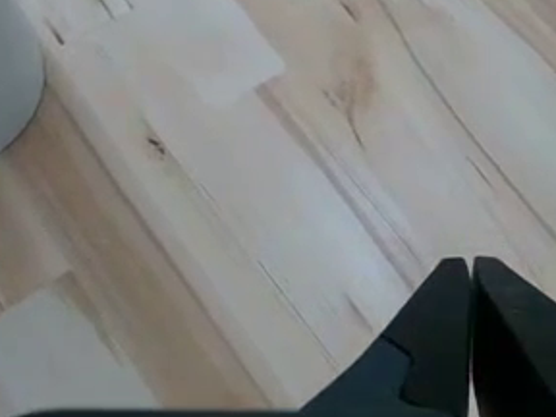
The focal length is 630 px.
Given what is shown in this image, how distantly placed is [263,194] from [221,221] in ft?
0.07

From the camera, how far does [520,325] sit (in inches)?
2.92

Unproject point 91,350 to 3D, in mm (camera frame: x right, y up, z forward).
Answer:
(-73, -57, 280)

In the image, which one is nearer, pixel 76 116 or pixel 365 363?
pixel 365 363

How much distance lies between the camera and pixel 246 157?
0.30 meters

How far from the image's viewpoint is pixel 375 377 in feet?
0.21

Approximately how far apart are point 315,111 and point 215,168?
0.181ft

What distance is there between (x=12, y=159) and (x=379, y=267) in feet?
0.56

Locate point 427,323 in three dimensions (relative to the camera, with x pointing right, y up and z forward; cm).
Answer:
(1.9, -1.4, 7.7)

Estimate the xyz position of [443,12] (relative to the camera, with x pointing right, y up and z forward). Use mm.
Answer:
(88, 105, 323)

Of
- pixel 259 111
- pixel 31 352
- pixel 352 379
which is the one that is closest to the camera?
pixel 352 379

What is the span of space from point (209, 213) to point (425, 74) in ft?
0.42

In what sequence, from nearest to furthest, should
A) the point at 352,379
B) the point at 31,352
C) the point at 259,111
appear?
the point at 352,379 → the point at 31,352 → the point at 259,111

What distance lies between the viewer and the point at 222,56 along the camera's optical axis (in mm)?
321

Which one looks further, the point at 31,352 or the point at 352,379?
the point at 31,352

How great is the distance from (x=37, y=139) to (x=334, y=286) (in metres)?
0.15

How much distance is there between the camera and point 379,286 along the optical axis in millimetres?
280

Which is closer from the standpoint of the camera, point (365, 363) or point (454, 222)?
point (365, 363)

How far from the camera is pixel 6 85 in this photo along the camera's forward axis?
28.4 cm

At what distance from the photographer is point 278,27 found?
32.5cm

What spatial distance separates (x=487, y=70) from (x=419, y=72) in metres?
0.04

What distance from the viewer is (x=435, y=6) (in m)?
0.33

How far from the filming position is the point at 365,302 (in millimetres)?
279
